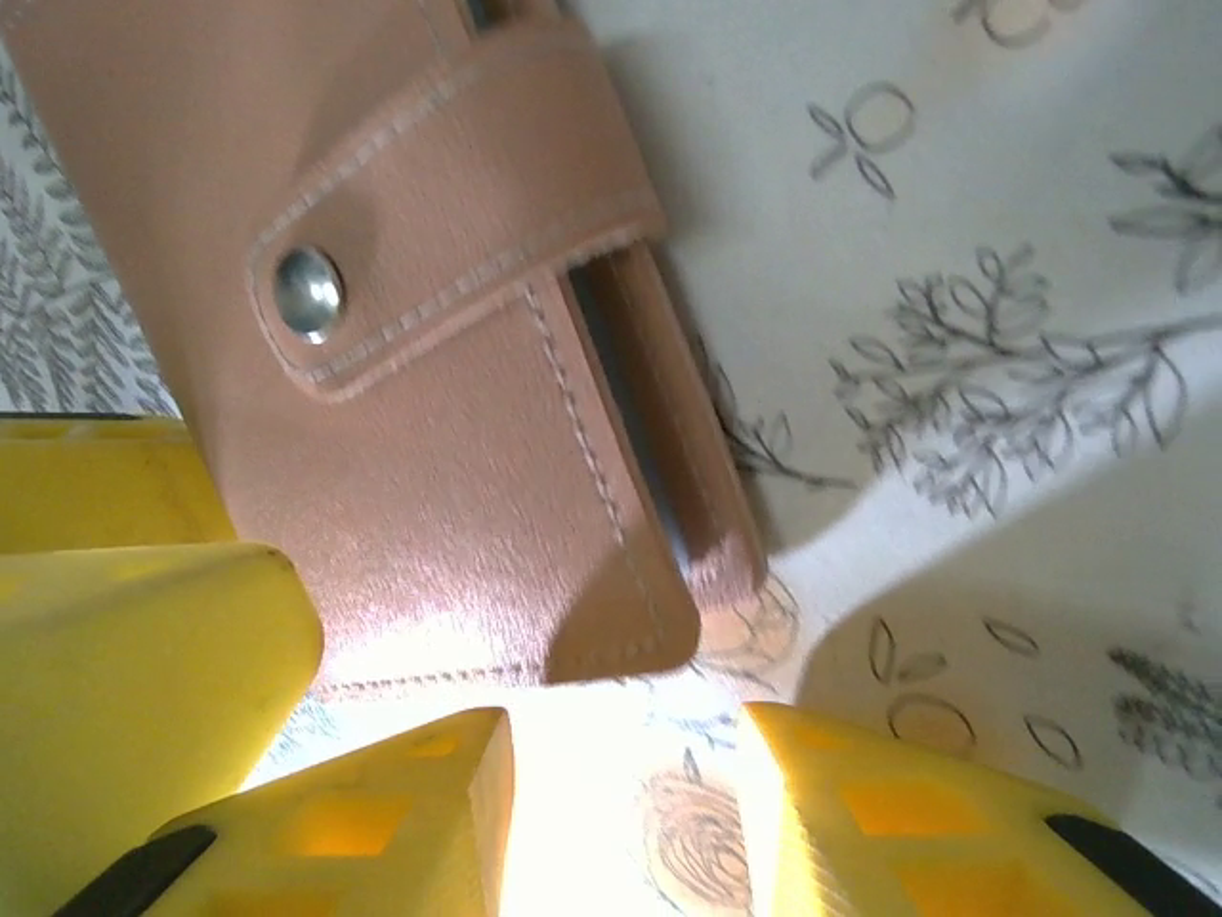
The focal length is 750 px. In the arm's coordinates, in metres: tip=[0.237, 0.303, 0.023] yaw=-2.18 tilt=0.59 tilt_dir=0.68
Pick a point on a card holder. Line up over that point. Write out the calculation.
Card holder: at (430, 444)
Going straight down, the gripper lands at: (665, 701)
Offset right in the picture ≈ -0.019 m
Offset up in the picture ≈ 0.039 m
Picture right, in the arm's axes = (cos(yaw), sin(yaw)) = (cos(-2.18), sin(-2.18)) = (-0.572, -0.820)
Picture up, in the arm's axes = (-sin(yaw), cos(yaw)) = (0.820, -0.572)
Move = offset right × picture right + offset up × picture up = -0.019 × (-0.572, -0.820) + 0.039 × (0.820, -0.572) = (0.043, -0.007) m
New position = tip + move = (0.237, 0.303) + (0.043, -0.007) = (0.280, 0.296) m
Length of the move = √(0.043² + (-0.007)²) = 0.044 m
Lined up before moving (within 0.02 m)? 0.044 ≥ 0.02, so no
